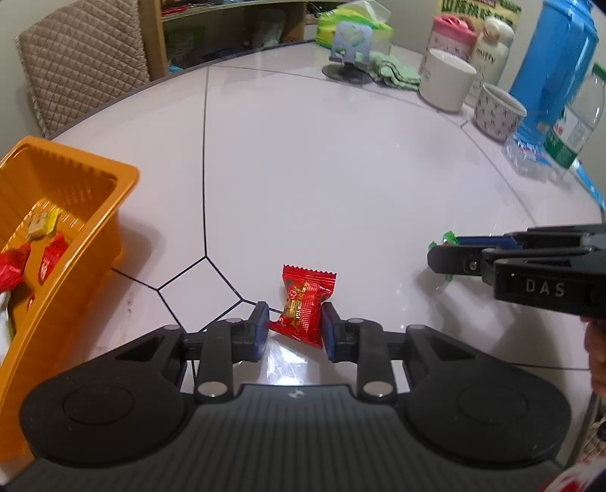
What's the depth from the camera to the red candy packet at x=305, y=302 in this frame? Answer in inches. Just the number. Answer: 6.0
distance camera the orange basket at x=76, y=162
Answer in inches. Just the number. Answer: 6.4
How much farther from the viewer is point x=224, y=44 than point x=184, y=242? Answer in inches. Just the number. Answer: 34.6
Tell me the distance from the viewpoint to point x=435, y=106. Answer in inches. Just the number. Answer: 15.3
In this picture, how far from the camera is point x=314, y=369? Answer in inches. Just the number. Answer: 6.4
